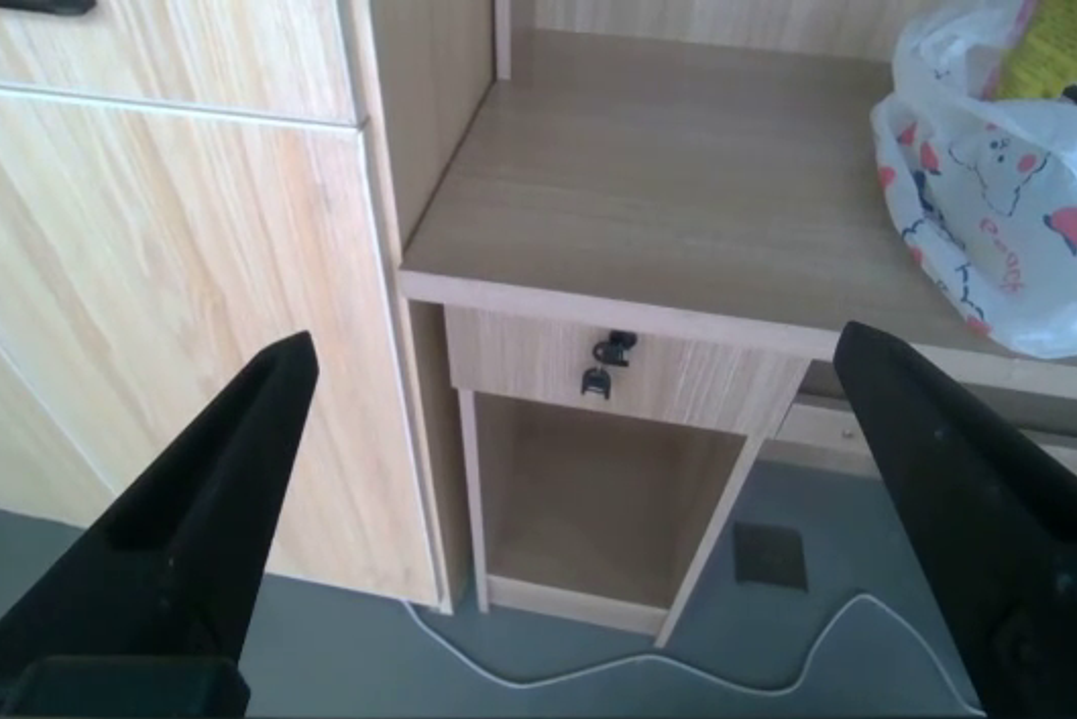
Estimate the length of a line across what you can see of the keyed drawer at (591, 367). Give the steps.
Real size ≈ 28.0 cm
Edge pixels: (449, 345), (791, 398)
Size in the image = √((791 − 449)² + (398 − 345)²) = 346 px
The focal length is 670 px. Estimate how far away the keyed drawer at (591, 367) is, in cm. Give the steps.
Depth = focal length × real size / size in the image = 670 × 28.0 / 346 = 54.2 cm
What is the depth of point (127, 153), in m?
0.456
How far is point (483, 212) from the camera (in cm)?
53.6
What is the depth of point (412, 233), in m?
0.515
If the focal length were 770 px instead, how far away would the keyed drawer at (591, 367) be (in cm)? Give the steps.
Depth = focal length × real size / size in the image = 770 × 28.0 / 346 = 62.3 cm
